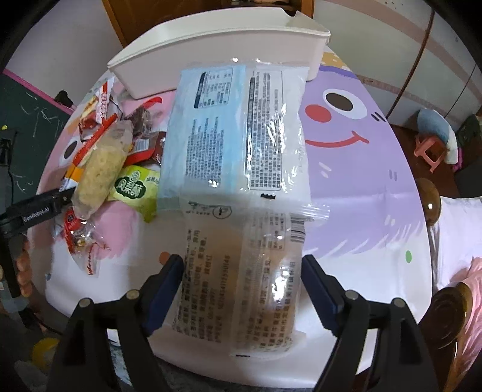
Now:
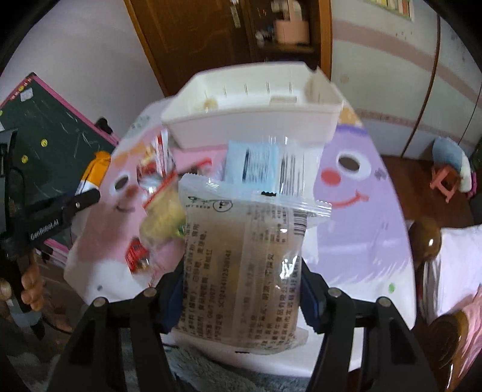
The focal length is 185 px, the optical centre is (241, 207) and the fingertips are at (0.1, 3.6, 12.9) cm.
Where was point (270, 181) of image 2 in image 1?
[233, 104]
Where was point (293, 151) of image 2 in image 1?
[267, 68]
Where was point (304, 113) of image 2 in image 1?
[282, 34]
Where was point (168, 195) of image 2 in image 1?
[102, 143]
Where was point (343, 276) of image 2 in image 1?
[351, 241]
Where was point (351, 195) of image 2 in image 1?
[346, 135]
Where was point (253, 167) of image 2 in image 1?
[210, 88]
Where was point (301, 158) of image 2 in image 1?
[278, 75]
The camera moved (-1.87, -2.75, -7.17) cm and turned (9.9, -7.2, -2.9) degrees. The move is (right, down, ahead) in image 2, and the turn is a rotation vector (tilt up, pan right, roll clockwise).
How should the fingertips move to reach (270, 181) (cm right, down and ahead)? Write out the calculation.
Match in image 1: (233, 104)
Lens distortion: too large to triangulate
Depth ~ 20.9 cm
Right of the camera = (x - centre x) * depth / focal length = (270 - 241) * 20.9 / 185 = 3.3 cm
Down from the camera = (y - centre y) * depth / focal length = (181 - 207) * 20.9 / 185 = -2.9 cm
Offset = (right, down, depth) - fingertips = (3.3, -2.9, 20.9) - (0.1, 3.6, 12.9) = (3.2, -6.5, 8.0) cm
Between the fingers? no
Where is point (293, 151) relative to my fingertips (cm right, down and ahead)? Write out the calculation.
Match in image 1: (267, 68)
Lens distortion: too large to triangulate
Depth ~ 21.3 cm
Right of the camera ~ 6.4 cm
Down from the camera ~ -6.9 cm
Offset = (right, down, depth) - fingertips = (6.4, -6.9, 21.3) - (0.1, 3.6, 12.9) = (6.3, -10.5, 8.4) cm
Between the fingers? no
